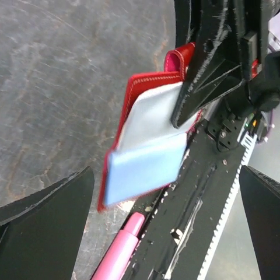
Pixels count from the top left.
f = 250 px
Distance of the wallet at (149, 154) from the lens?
around 23.8 cm
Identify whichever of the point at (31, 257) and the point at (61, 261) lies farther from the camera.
the point at (61, 261)
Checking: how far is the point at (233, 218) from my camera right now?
around 44.4 cm
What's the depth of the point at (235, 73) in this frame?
around 22.7 cm
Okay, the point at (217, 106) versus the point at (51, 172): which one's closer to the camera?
the point at (51, 172)
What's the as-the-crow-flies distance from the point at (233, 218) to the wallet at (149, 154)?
around 29.3 cm
